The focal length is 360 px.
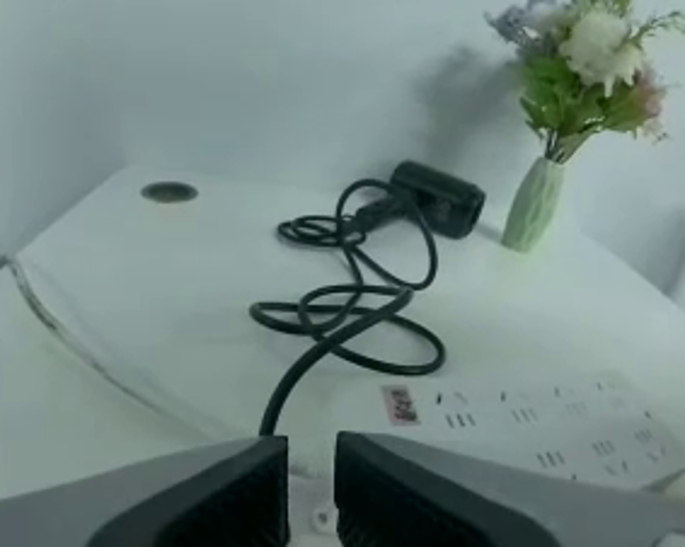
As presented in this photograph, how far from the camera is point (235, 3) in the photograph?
0.386 metres

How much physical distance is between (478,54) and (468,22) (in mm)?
46

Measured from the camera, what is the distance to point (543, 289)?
40.3cm

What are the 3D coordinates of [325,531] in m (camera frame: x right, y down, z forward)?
(-0.006, 0.120, 0.153)

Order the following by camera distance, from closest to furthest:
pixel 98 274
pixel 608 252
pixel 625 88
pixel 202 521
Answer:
pixel 202 521
pixel 98 274
pixel 625 88
pixel 608 252

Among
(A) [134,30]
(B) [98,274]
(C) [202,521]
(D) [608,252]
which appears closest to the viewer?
(C) [202,521]

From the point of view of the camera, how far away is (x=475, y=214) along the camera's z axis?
1.520ft

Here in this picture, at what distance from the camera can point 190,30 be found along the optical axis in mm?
395

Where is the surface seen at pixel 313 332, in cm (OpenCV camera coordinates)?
(-2.1, 4.3, 26.3)

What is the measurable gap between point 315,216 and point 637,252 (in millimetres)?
762

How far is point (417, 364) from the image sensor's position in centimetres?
26.1

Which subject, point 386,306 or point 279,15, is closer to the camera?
point 386,306

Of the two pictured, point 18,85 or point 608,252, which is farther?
point 608,252

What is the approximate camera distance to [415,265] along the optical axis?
0.386m

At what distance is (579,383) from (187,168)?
52.0 cm

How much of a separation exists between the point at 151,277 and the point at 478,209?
1.290 feet

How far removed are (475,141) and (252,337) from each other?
45.3 centimetres

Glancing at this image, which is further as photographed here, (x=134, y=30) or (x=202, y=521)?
(x=134, y=30)

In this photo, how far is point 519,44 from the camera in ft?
1.217

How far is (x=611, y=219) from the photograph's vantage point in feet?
2.134

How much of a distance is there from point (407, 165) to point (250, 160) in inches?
8.72

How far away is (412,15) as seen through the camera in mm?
420

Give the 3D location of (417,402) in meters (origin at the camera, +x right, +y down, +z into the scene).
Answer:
(0.039, 0.067, 0.184)
